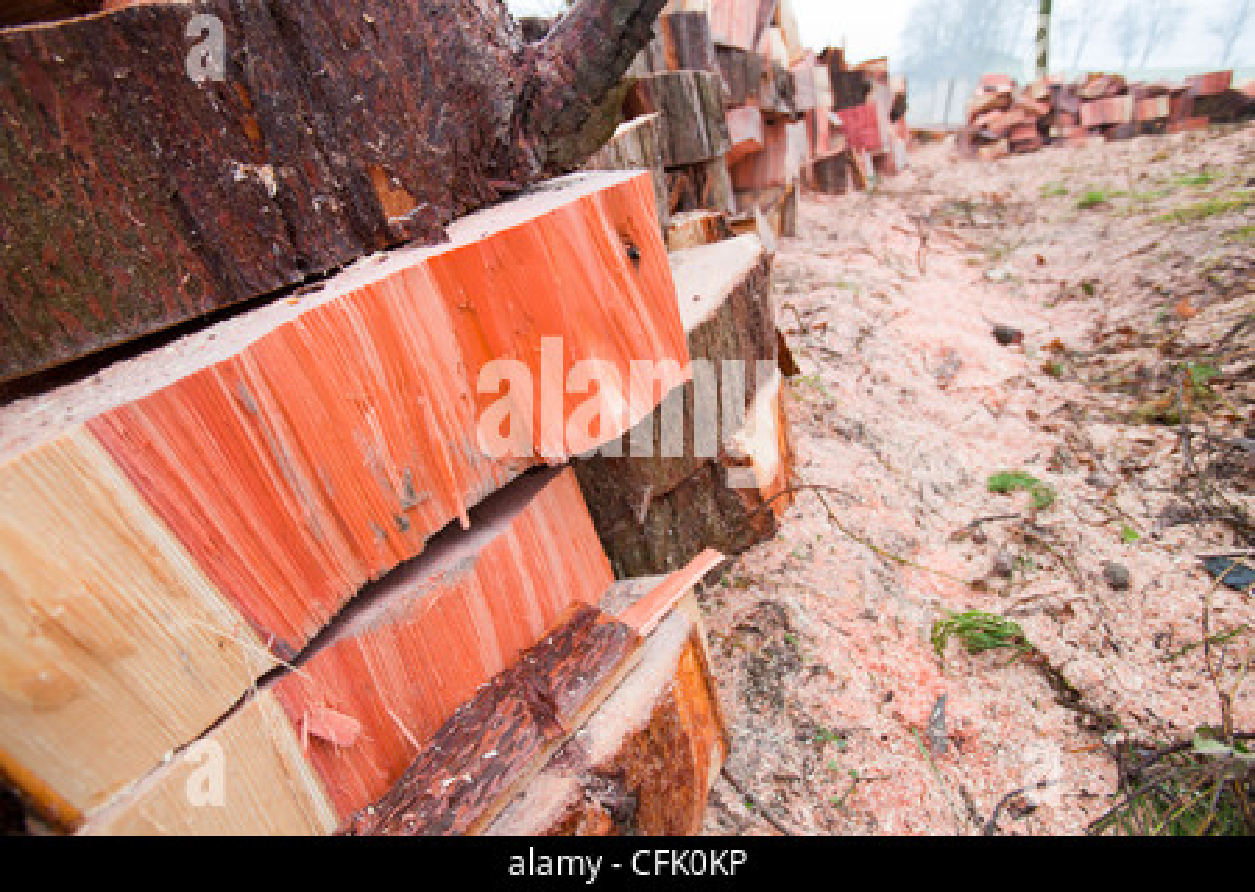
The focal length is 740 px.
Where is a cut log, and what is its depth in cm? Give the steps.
Position in the image: (391, 670)
Edges: (90, 832), (587, 514)
Size in pixels = √((587 − 90)² + (832 − 514)²) = 590 px
Actual size ≈ 35.6 cm
Distance = focal length × actual size ÷ size in pixels = 740 × 35.6 ÷ 590 = 44.7 cm
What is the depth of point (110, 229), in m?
0.401
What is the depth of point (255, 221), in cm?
44.9
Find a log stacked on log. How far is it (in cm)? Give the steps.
Position in the image: (589, 703)
Edges: (347, 834), (706, 659)
Size in pixels = √((706 − 347)² + (834 − 659)²) = 399 px
Actual size ≈ 25.2 cm
Distance = focal length × actual size ÷ size in pixels = 740 × 25.2 ÷ 399 = 46.7 cm
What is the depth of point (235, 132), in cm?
43.5
